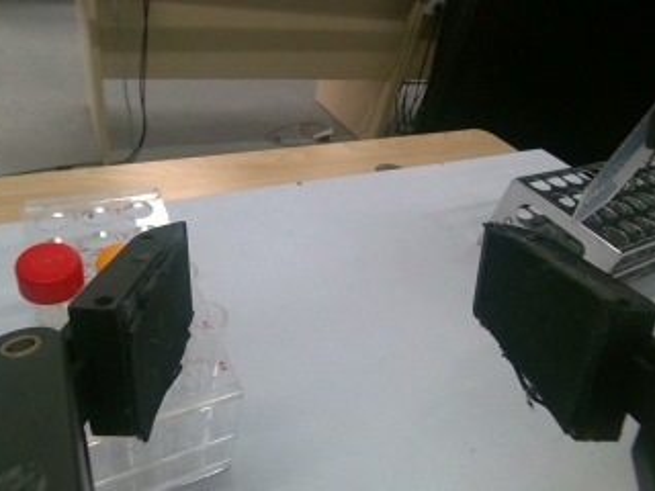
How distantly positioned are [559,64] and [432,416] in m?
1.197

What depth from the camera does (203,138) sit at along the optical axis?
1845mm

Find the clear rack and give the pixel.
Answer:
[162,408]

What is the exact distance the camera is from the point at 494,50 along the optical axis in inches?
53.87

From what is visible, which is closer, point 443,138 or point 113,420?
point 113,420

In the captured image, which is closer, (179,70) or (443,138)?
(443,138)

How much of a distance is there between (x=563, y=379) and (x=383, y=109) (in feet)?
6.331

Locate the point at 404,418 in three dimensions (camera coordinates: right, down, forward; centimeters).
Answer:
(4.6, 10.6, 27.6)

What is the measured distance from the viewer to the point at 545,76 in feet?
4.052

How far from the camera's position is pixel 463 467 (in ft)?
0.856

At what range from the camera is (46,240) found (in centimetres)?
22.7

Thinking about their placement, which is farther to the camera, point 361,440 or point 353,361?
point 353,361

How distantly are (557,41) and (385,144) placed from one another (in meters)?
0.858

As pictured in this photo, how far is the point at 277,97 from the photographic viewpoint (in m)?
2.340

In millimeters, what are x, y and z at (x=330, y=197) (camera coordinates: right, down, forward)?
(2, -48, 446)

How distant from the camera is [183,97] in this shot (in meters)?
2.107

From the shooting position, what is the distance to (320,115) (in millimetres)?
2265

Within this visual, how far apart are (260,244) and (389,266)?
0.364 feet
